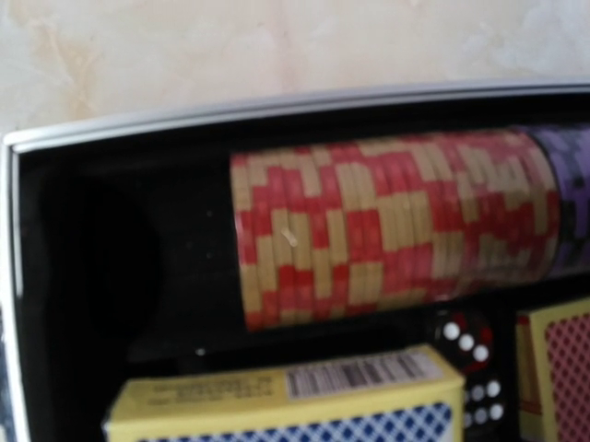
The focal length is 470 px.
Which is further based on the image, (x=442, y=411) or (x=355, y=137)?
(x=355, y=137)

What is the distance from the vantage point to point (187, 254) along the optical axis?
0.106 meters

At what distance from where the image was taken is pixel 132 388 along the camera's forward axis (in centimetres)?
8.8

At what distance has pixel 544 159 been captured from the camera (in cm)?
9.4

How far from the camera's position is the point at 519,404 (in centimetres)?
11.0

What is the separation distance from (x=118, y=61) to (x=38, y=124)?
0.102 ft

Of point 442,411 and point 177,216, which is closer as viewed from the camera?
point 442,411

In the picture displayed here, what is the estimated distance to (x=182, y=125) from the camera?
3.92 inches

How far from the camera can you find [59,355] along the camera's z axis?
91 mm

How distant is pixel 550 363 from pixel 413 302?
42 mm

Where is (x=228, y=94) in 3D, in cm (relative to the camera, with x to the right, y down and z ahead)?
(-1.9, -3.8, 13.6)

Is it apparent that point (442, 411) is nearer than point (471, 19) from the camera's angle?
Yes

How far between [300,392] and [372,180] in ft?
0.137

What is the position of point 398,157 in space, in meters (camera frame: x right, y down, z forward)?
(0.022, -0.013, 0.093)

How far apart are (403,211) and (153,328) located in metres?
0.060

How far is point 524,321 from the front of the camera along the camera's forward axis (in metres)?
0.109

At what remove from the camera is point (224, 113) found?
0.332ft
